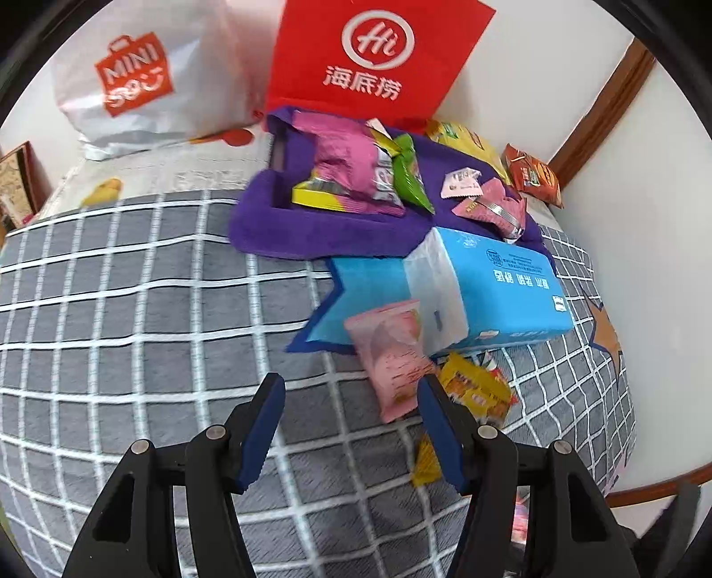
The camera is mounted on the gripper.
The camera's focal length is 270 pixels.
How far into the scene is pixel (x=497, y=182), counting from the camera, in mm? Answer in JSON.
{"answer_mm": 281}
Along the viewing direction, how far away is pixel (x=537, y=152), in mm? Answer in JSON.
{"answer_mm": 480}
For this image, determine the depth of pixel (x=155, y=236). Answer in mm. Answer in JSON.
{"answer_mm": 172}
Can you tell how much farther the camera is from pixel (x=424, y=135) than from pixel (x=260, y=98), in mm? Answer in JSON.
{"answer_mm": 77}
What is the distance between the camera and pixel (x=240, y=372), in mm? Answer in JSON.
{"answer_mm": 156}
Can you measure pixel (x=155, y=236) to pixel (x=143, y=226), in mm? Answer in JSON.
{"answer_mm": 18}
